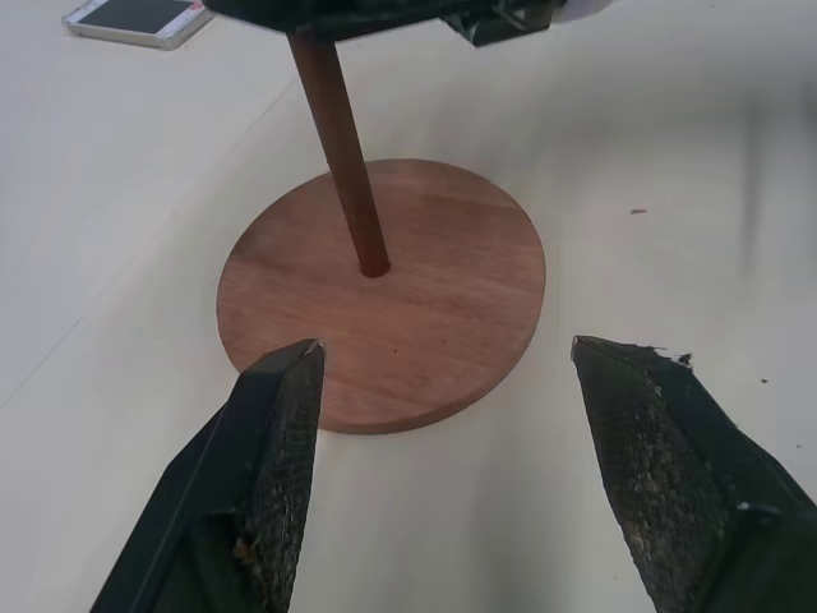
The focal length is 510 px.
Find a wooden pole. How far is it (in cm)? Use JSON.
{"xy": [315, 58], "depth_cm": 13.2}
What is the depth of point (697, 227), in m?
0.221
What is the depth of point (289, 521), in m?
0.075
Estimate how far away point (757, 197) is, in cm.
22.6
